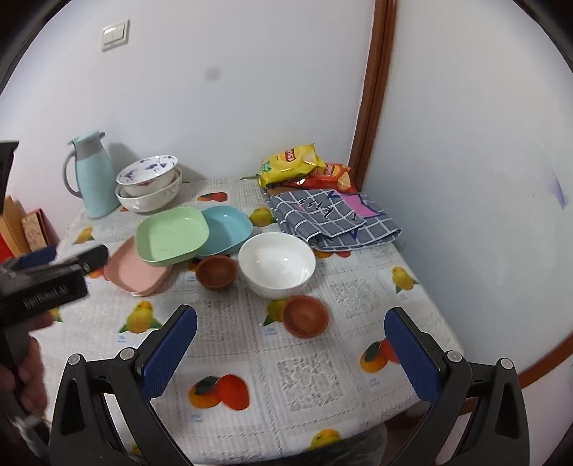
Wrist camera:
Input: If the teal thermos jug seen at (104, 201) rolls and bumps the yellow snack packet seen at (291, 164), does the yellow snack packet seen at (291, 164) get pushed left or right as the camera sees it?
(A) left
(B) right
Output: B
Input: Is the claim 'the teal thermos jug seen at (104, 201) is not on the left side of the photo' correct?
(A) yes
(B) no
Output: B
